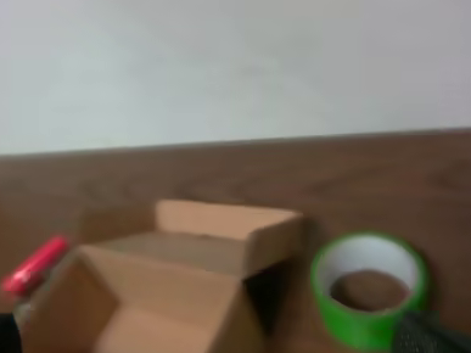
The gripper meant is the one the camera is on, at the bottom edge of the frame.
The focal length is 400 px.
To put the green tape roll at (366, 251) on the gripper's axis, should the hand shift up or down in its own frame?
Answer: Down.
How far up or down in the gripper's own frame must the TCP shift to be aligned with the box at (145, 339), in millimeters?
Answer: 240 millimeters down.
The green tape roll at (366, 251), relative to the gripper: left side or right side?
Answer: Right.
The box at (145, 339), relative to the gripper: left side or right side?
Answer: Left.
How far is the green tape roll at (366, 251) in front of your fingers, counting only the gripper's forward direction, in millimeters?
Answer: About 240 millimeters.
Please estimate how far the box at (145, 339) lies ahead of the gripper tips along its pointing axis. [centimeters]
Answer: About 24.6 centimeters.
